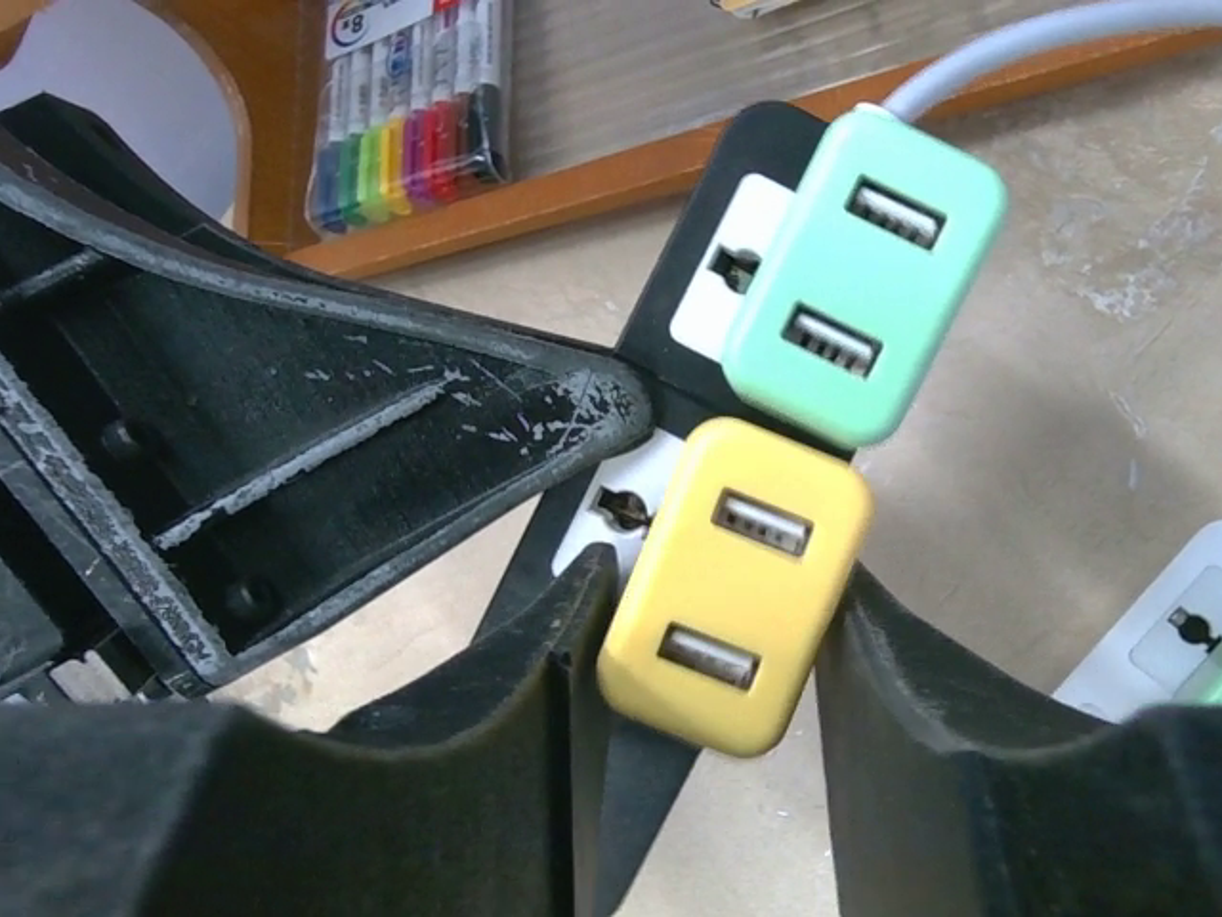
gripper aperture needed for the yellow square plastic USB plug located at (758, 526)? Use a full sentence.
The yellow square plastic USB plug located at (758, 526) is roughly 2.7 centimetres across.

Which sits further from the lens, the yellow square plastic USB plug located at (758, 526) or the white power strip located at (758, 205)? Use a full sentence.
Of the white power strip located at (758, 205) and the yellow square plastic USB plug located at (758, 526), the one with the larger depth is the white power strip.

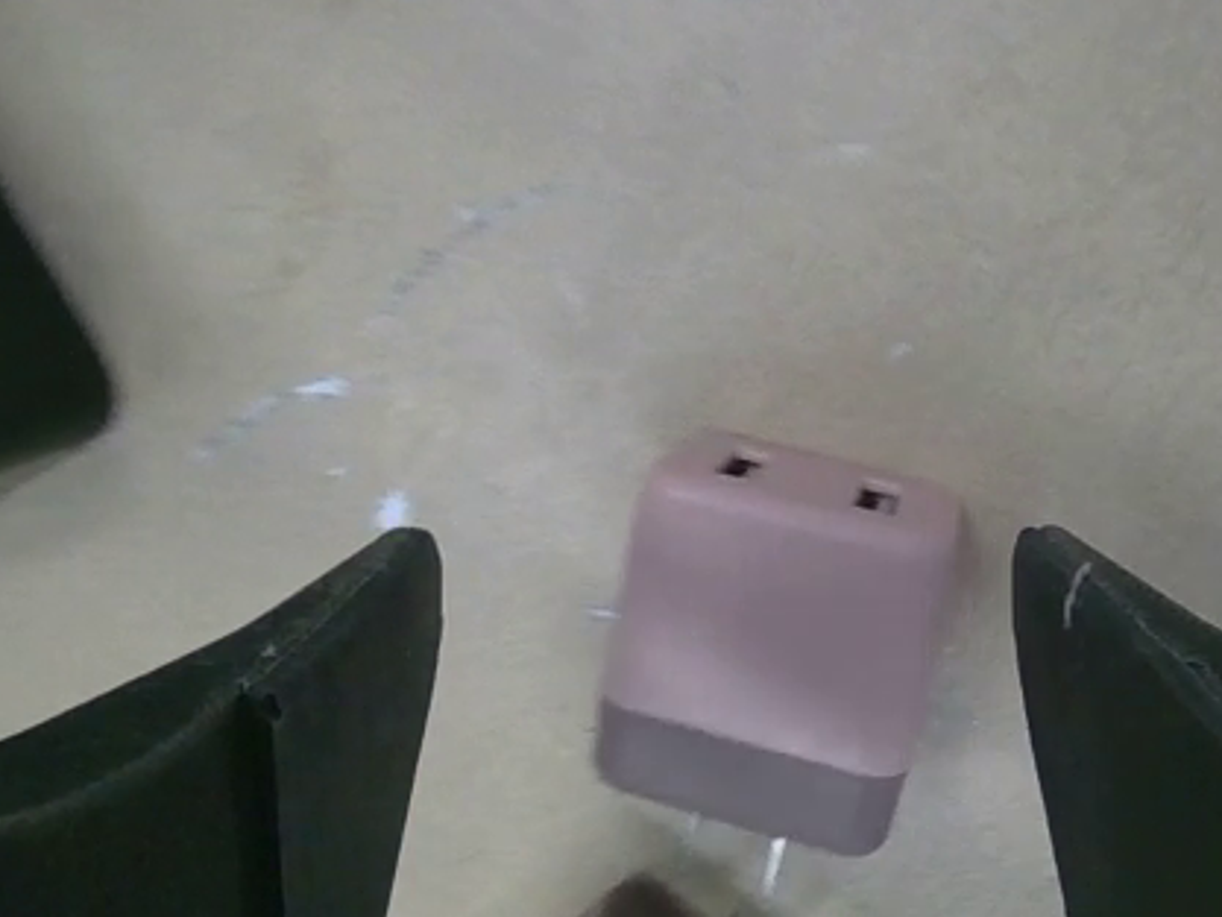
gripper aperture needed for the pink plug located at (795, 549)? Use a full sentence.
The pink plug located at (795, 549) is roughly 4.0 centimetres across.

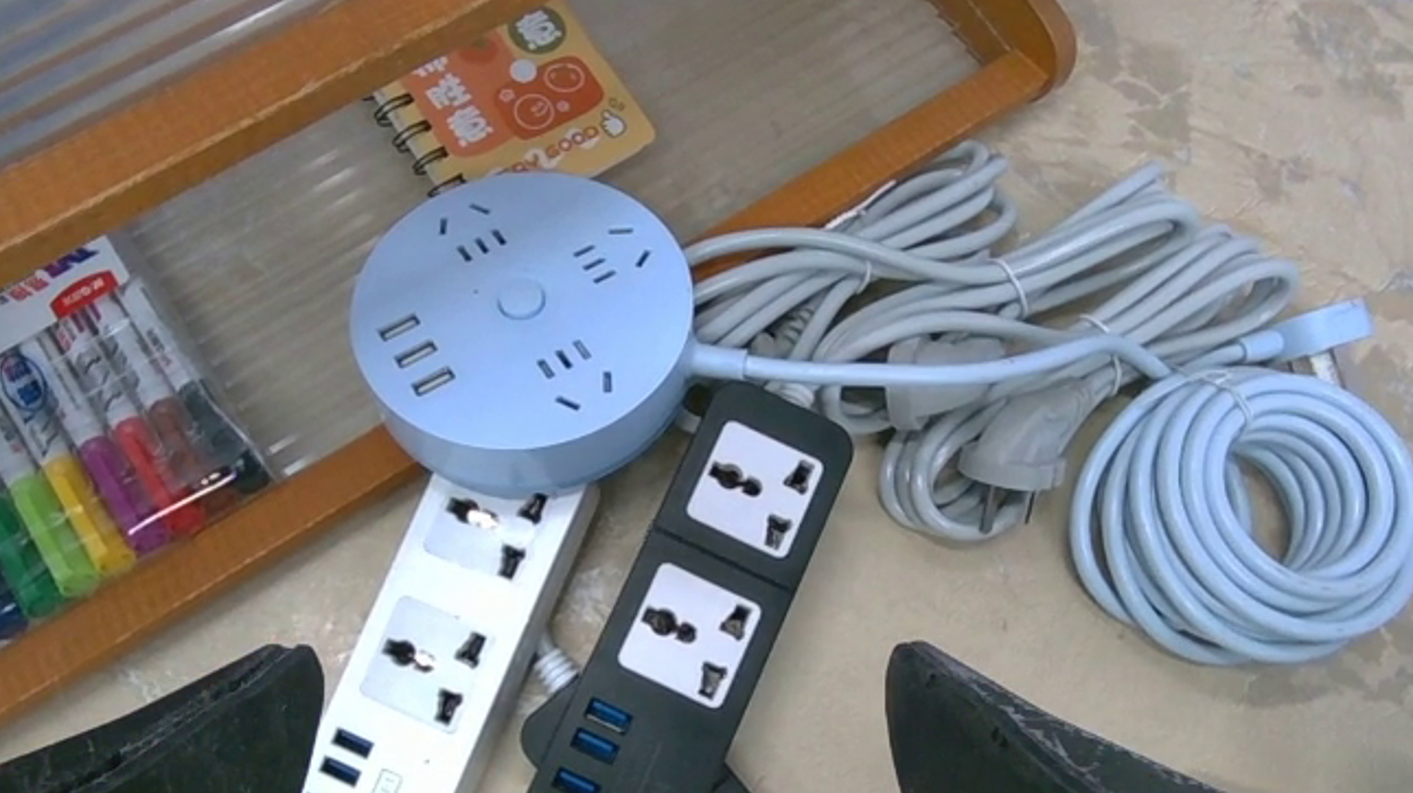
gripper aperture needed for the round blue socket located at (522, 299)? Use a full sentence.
The round blue socket located at (522, 299) is roughly 10.5 centimetres across.

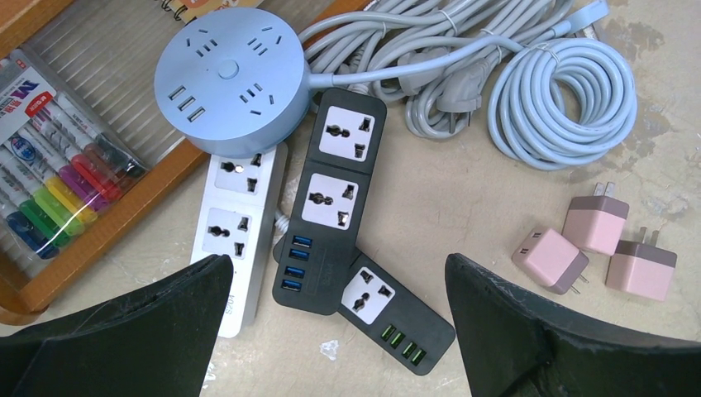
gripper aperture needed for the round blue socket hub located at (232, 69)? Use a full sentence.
The round blue socket hub located at (232, 69) is roughly 10.5 centimetres across.

